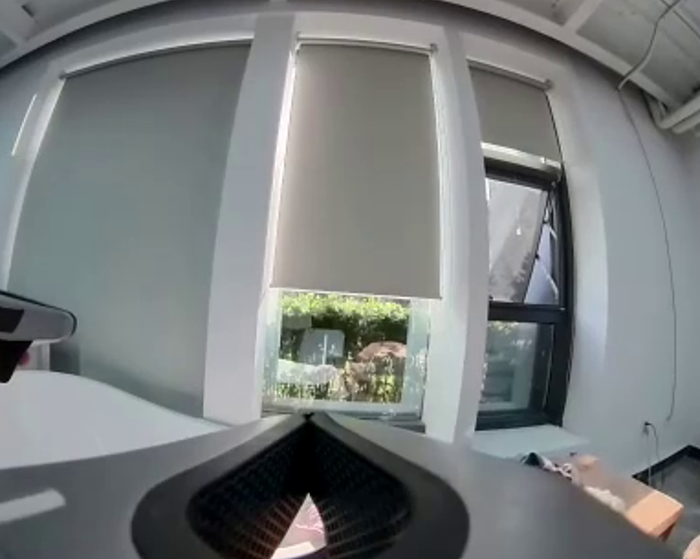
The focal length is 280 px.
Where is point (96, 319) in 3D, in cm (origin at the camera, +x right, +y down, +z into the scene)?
(-129.1, 21.1, 106.8)

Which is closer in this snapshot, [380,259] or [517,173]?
[380,259]

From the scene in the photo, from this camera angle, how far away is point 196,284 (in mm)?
1159

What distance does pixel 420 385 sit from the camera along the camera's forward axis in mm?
1446

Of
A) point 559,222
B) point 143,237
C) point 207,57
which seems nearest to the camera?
point 143,237

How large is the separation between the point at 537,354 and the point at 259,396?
164.4 cm

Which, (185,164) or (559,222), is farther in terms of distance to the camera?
(559,222)

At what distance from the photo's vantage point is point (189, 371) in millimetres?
1120

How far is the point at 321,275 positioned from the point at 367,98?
0.980 metres

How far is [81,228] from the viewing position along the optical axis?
1.090 meters

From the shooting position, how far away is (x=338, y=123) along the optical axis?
4.256 ft

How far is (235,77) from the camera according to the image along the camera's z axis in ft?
4.157

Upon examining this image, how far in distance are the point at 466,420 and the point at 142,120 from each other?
2229mm

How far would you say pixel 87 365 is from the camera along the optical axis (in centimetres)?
103.6

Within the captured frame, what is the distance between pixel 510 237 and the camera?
160.9 cm

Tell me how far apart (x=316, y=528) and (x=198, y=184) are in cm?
143.0

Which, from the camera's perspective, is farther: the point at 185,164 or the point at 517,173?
the point at 517,173

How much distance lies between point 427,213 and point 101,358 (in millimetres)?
1804

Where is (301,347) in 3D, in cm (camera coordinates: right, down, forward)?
(-24.8, 35.4, 139.9)

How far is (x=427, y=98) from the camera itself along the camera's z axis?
4.506 feet

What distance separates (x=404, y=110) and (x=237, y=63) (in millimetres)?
994

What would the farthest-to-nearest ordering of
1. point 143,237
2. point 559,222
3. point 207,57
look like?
point 559,222 > point 207,57 > point 143,237

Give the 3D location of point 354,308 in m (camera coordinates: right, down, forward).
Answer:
(0.025, 0.152, 1.440)
